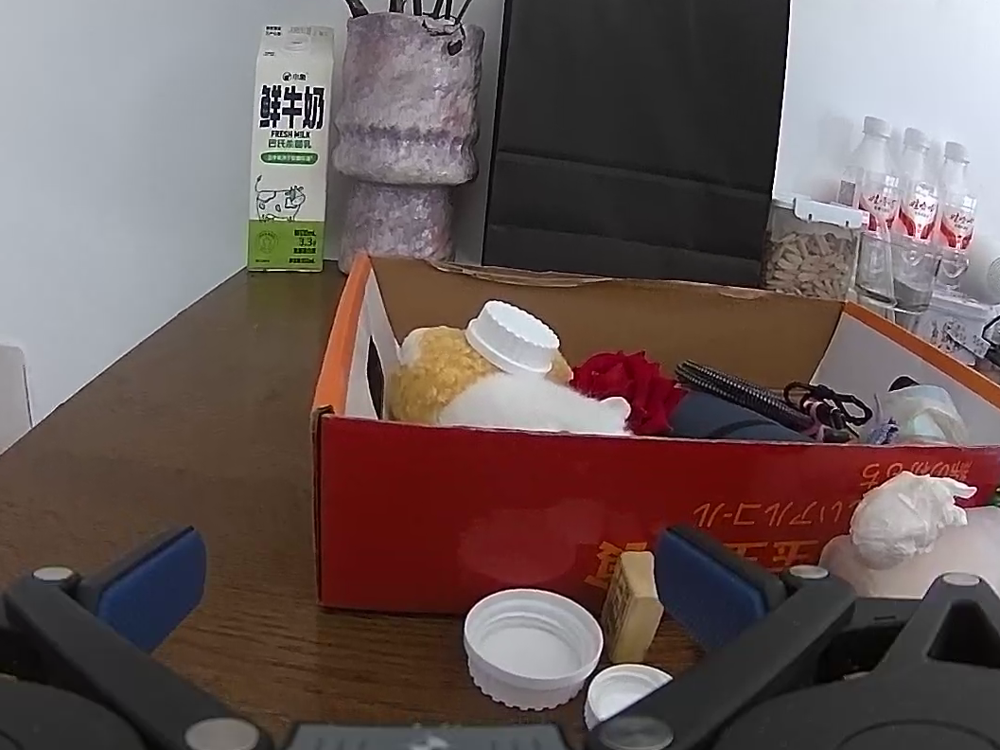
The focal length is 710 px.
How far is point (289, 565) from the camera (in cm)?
24.6
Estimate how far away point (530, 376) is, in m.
0.296
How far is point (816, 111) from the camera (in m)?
0.647
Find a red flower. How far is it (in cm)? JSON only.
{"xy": [613, 374], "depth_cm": 31.1}
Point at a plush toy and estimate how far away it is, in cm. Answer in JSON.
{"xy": [492, 374], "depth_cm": 29.2}
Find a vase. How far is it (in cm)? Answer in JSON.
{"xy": [408, 96], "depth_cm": 57.0}
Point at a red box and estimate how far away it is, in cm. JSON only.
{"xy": [429, 519], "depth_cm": 20.7}
